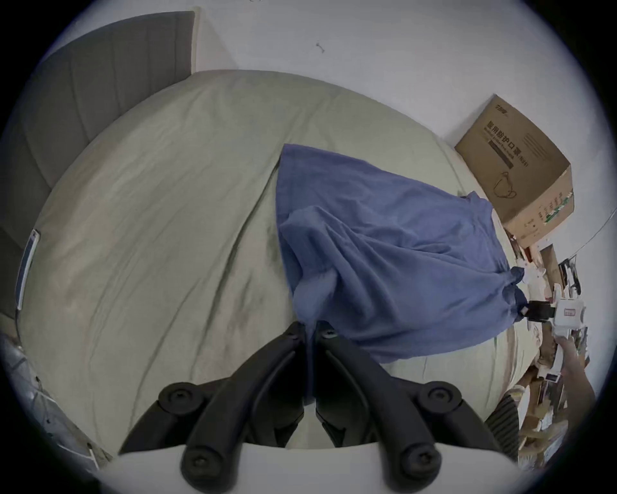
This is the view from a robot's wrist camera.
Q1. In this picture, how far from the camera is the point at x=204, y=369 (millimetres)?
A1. 113 mm

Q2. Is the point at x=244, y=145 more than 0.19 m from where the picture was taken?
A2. Yes

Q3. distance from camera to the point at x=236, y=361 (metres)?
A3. 0.124 m

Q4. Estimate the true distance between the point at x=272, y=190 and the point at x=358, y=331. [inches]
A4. 7.1 in

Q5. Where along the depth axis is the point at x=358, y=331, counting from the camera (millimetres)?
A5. 147 mm

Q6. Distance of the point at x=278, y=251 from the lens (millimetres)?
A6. 180 mm

